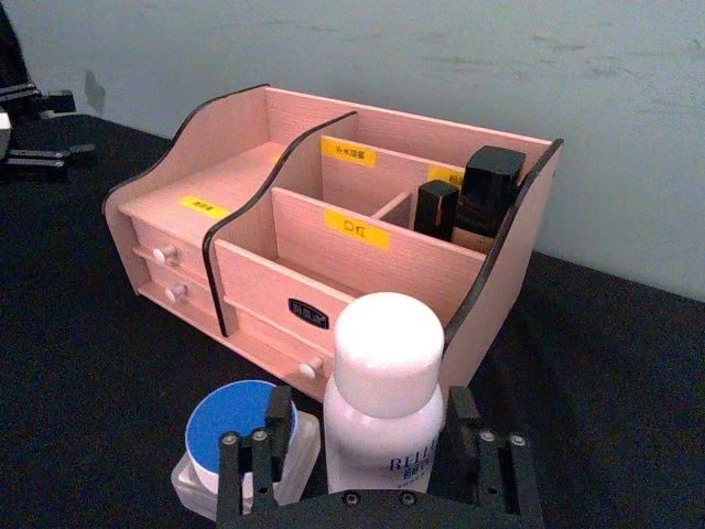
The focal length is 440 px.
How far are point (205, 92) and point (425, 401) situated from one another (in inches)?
22.82

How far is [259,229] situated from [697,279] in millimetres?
375

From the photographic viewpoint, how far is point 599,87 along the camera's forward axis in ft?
1.131

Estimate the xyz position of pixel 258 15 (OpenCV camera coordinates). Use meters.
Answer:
(-0.103, -0.281, 0.486)

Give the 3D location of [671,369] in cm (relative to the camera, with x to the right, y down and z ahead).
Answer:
(23.0, 7.5, 30.7)

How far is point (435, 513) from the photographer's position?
100 millimetres

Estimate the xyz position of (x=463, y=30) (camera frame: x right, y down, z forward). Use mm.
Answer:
(100, -206, 378)

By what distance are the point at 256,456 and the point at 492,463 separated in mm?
70

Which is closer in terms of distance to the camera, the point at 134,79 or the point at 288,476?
the point at 288,476

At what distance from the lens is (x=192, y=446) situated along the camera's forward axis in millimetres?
200

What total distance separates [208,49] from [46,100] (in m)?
0.241

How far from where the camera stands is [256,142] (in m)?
0.429

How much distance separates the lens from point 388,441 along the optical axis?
141 mm

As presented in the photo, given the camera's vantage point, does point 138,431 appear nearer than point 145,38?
Yes

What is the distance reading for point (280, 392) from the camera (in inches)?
6.06

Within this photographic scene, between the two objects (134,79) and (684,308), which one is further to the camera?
(134,79)

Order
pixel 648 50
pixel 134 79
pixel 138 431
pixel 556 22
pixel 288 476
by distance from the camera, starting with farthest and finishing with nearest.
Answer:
pixel 134 79
pixel 556 22
pixel 648 50
pixel 138 431
pixel 288 476

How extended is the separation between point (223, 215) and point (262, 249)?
0.126 feet

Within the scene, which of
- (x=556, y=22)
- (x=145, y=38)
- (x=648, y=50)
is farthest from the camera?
(x=145, y=38)

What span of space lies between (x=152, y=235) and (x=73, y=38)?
0.596 meters

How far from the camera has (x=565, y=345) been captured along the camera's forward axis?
0.326 metres

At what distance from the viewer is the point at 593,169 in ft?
1.236

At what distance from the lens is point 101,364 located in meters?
0.310
